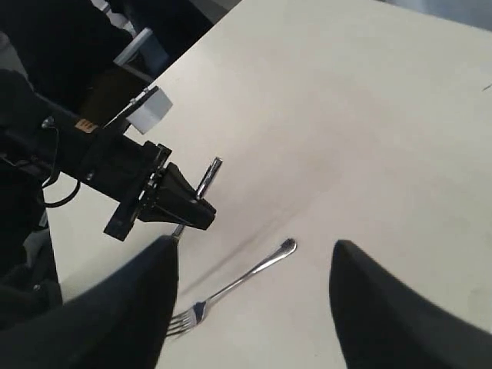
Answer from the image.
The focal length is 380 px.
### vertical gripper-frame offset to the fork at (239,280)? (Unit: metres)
down 0.213 meters

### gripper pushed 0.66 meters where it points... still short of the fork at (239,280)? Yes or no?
no

